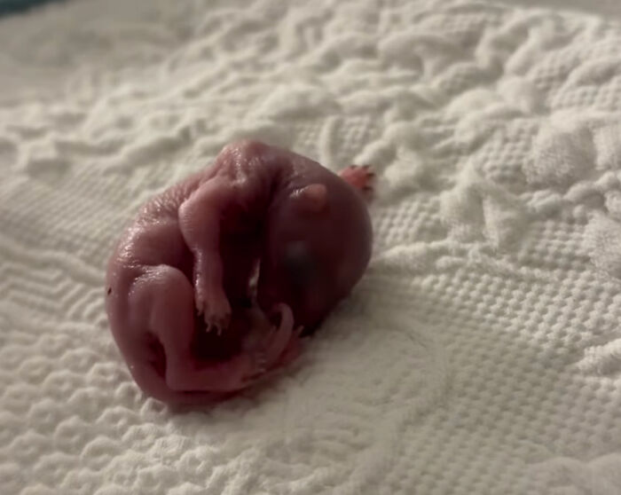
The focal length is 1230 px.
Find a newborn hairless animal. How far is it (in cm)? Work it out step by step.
Location: (221, 261)
Edges: (128, 365), (367, 168)
Size in the image = sqrt((367 - 128)^2 + (365 - 168)^2) = 310 px
Actual size ≈ 3.3 cm
Distance from the camera = focal length * actual size / size in the image = 1230 * 3.3 / 310 = 13.1 cm
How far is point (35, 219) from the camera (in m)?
0.15
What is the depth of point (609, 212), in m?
0.14
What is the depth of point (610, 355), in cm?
12.4
